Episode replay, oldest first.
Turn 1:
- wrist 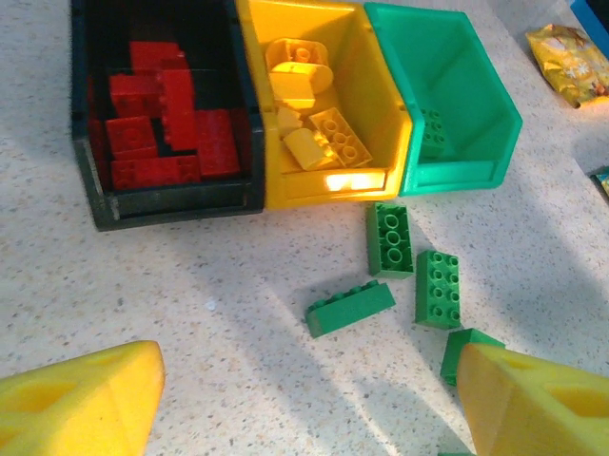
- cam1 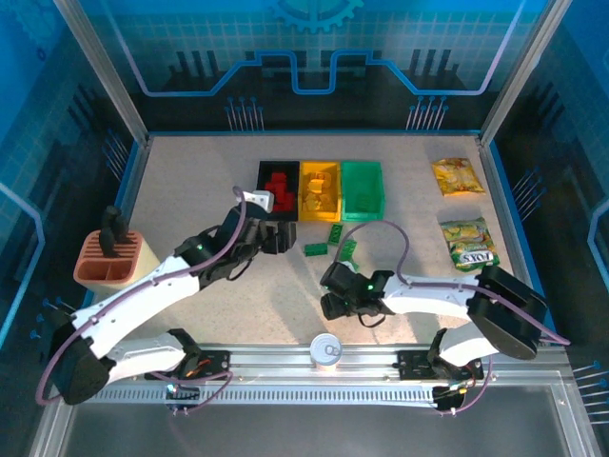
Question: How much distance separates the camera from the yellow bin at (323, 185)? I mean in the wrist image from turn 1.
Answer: 29.9 centimeters from the camera.

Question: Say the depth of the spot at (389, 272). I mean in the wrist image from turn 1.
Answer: Its depth is about 30.9 centimeters.

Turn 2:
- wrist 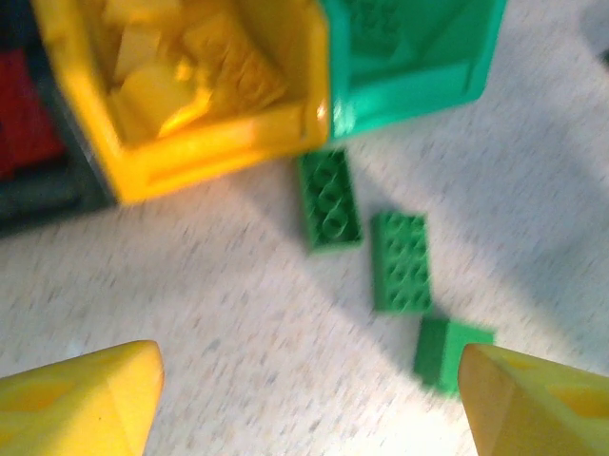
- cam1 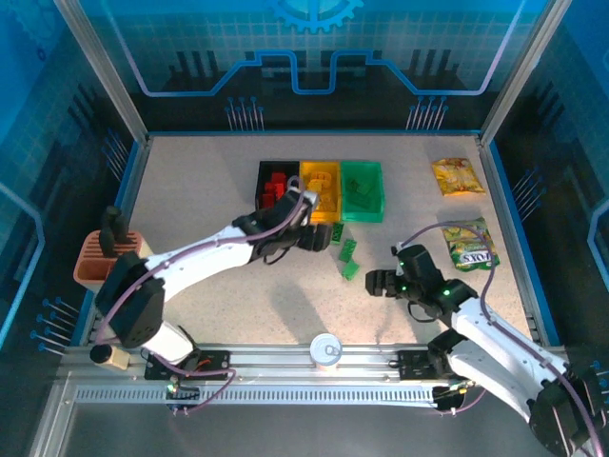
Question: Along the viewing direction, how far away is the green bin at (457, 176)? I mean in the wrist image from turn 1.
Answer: Around 34.4 centimeters.

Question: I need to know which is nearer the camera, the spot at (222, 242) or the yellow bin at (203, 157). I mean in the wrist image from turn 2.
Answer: The yellow bin at (203, 157), I think.

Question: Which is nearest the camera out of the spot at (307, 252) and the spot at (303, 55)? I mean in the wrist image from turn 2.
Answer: I'd say the spot at (303, 55).

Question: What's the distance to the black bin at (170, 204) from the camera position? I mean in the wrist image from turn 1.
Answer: It's about 26.6 centimeters away.

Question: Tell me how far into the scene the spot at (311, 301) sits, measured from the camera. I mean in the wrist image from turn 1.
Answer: I'd say 30.2 centimeters.

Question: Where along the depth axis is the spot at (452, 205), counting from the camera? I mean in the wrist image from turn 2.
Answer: That's 26.7 centimeters.

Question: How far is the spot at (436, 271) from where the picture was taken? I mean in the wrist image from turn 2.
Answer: About 25.3 centimeters.

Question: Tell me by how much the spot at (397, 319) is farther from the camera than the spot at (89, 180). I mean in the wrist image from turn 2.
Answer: 6.5 centimeters more distance.

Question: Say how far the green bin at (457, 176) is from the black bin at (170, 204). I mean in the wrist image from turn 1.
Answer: Looks like 25.3 centimeters.

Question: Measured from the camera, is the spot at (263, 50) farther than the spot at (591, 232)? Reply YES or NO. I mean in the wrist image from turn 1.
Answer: NO

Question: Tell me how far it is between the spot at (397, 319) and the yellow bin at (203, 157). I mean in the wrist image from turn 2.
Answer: Looks like 15.5 centimeters.

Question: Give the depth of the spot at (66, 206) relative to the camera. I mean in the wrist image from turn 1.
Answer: I'd estimate 28.1 centimeters.

